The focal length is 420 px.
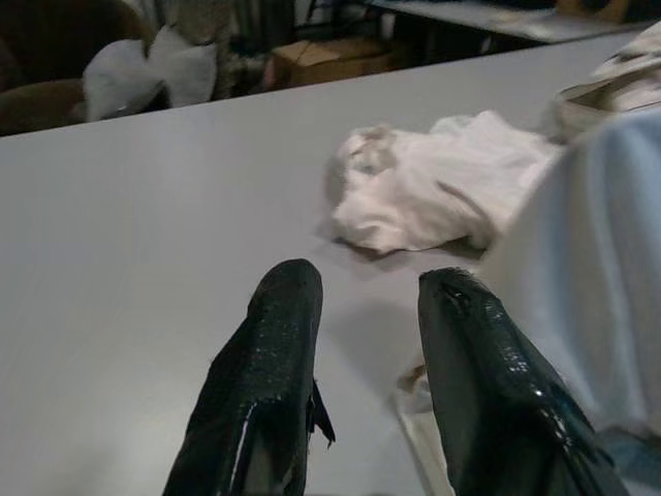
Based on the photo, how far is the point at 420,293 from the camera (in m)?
0.102

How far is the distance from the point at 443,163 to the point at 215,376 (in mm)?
409

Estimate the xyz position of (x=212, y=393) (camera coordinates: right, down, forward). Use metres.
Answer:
(-0.018, 0.021, 0.061)

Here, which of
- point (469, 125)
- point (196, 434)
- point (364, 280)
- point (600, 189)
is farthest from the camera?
point (469, 125)

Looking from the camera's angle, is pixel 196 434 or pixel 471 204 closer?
pixel 196 434

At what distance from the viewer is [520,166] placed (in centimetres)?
48.4

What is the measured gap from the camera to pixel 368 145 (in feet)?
1.583

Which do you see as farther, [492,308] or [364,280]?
[364,280]

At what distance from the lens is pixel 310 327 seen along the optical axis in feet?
0.244

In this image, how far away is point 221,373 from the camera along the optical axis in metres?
0.063

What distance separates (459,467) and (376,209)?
32.0cm

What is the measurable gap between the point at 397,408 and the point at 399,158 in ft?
0.852

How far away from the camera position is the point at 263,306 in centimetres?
7.5

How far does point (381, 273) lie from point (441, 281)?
270 mm

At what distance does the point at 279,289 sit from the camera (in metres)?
0.081

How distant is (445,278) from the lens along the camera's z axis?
3.45 inches

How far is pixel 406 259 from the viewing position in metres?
0.372

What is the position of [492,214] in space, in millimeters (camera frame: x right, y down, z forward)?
(132, -28, 344)

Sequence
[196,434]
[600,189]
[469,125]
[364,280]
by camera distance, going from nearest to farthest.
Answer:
[196,434], [600,189], [364,280], [469,125]

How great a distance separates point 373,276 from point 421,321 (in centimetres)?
25.1

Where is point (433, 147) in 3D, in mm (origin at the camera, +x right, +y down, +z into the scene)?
(116, -118, 482)

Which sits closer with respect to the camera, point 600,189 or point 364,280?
point 600,189

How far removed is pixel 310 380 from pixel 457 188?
1.072 feet
